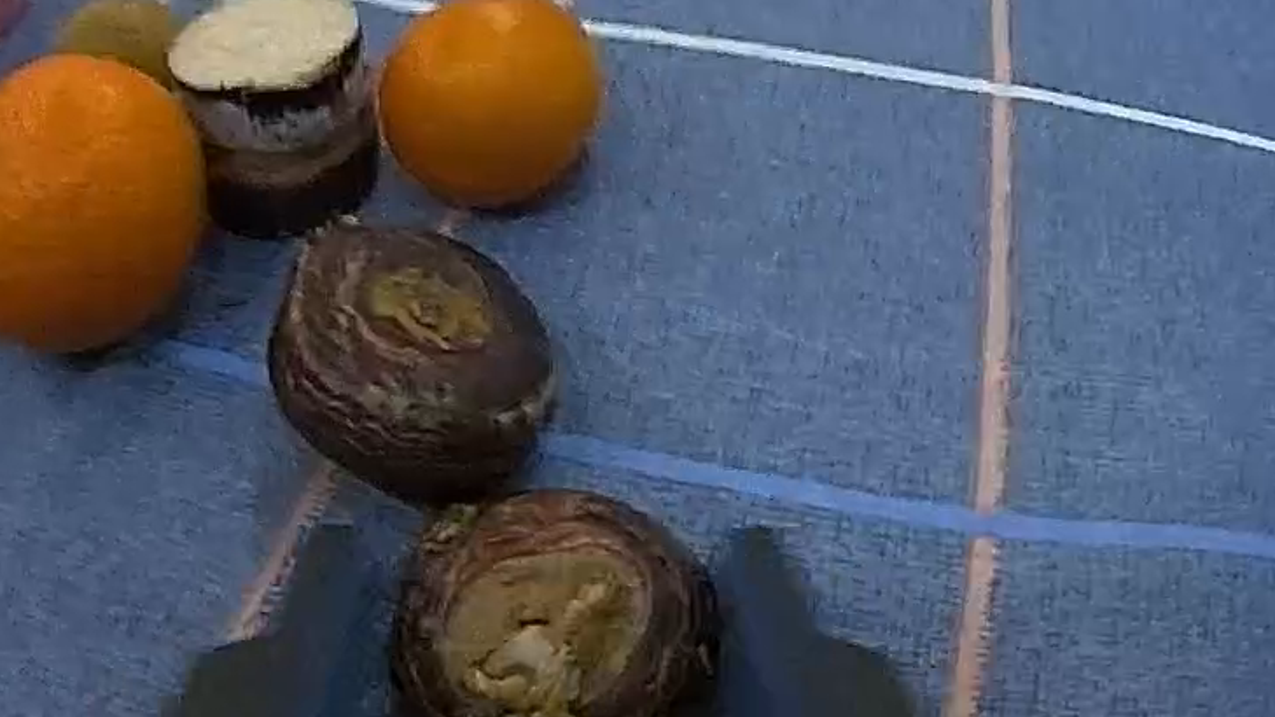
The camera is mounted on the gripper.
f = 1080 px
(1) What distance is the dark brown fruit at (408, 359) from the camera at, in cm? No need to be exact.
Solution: Looks like 13 cm.
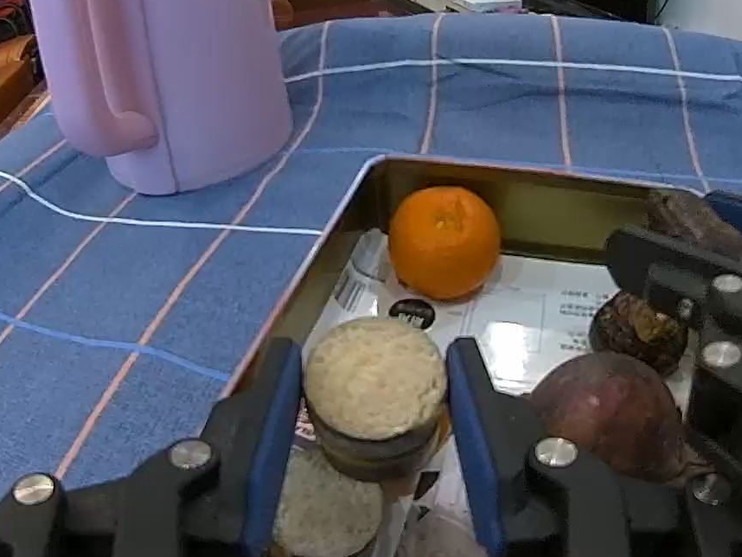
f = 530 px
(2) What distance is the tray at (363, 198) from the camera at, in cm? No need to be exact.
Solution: Looks like 22 cm.
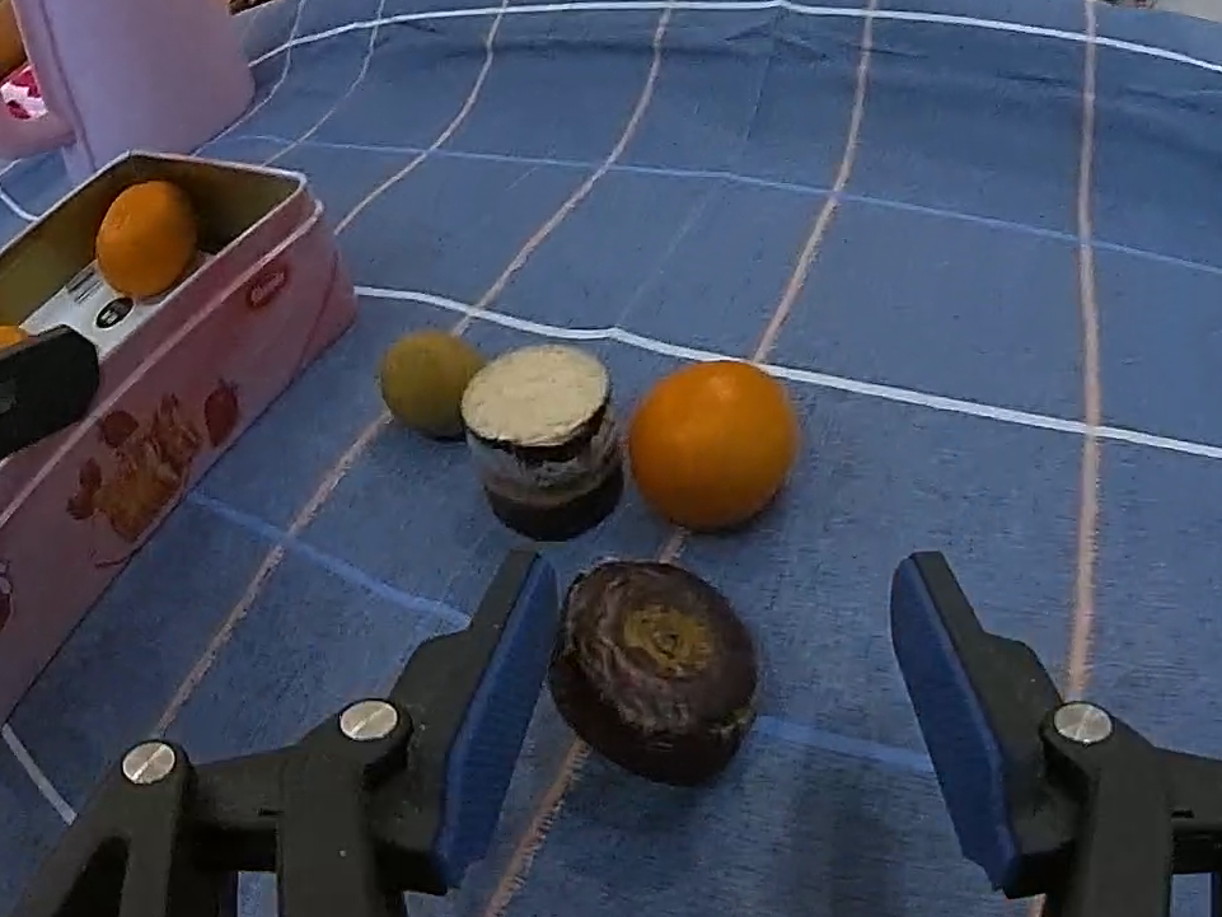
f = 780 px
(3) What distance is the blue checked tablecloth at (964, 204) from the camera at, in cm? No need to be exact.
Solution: Looks like 26 cm.
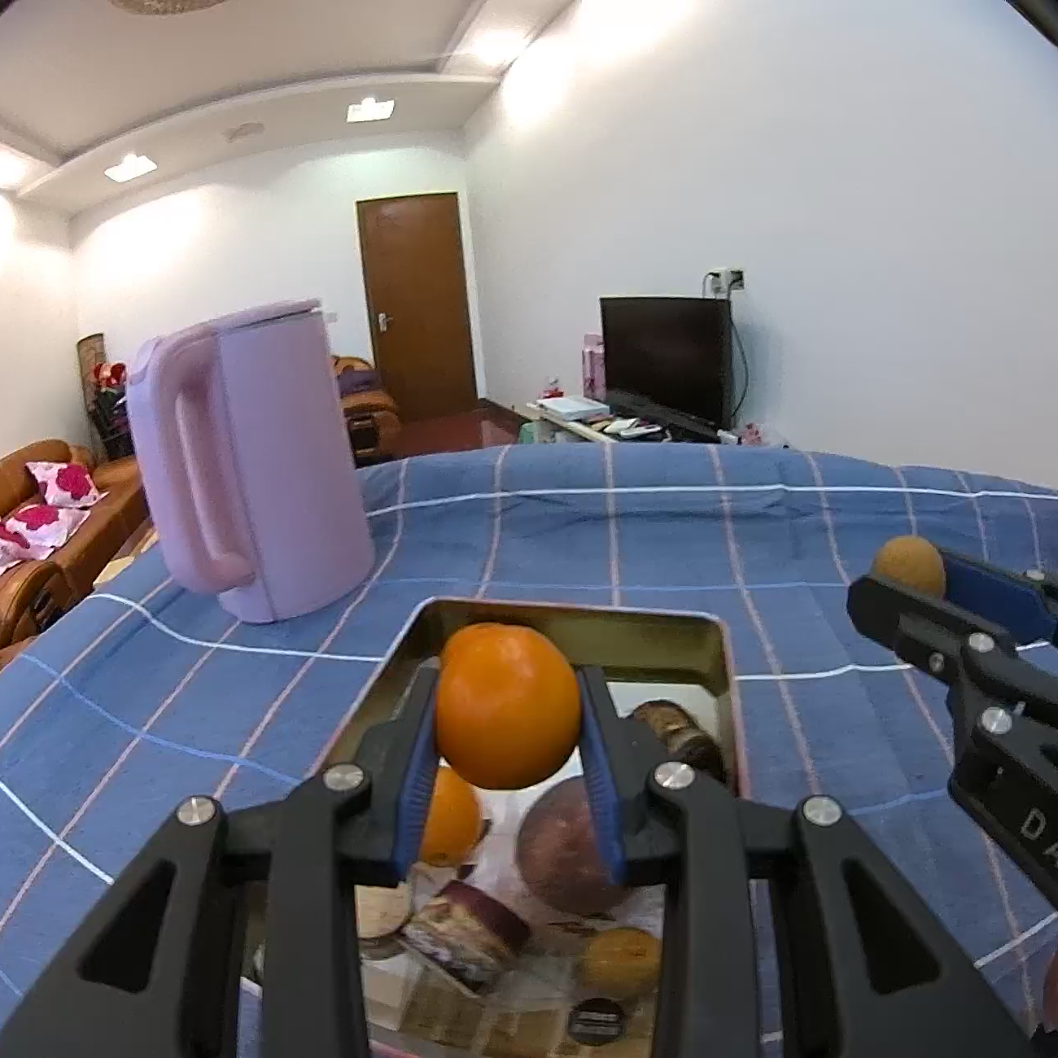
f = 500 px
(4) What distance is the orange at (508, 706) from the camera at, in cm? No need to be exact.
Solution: Looks like 10 cm.
